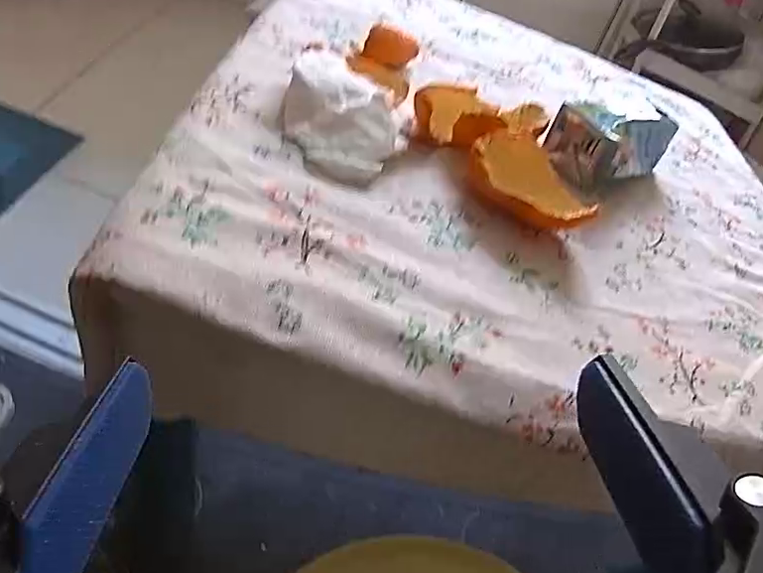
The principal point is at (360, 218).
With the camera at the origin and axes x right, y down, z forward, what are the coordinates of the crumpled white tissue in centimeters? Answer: (-0.8, -4.0, 32.9)
